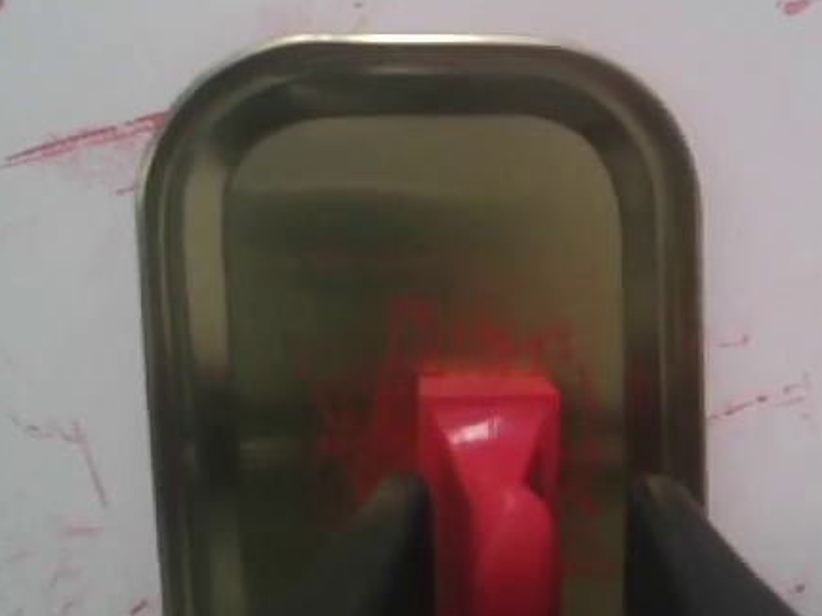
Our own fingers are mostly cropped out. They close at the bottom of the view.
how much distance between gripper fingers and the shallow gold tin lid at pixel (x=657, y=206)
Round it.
0.07 meters
